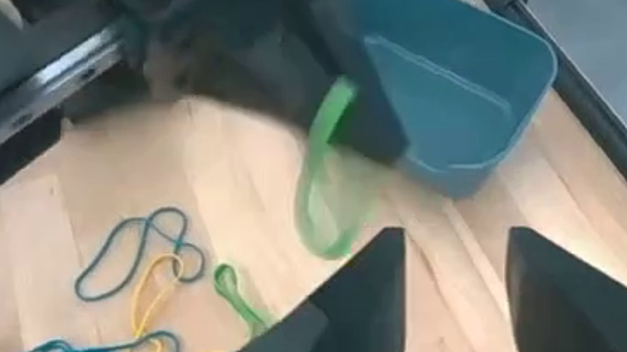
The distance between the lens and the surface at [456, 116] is 48.9 cm.
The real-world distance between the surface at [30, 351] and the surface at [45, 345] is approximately 1.0 cm.
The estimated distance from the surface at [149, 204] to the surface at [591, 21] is 153.1 cm.
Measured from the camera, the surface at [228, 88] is 17.6 cm away.
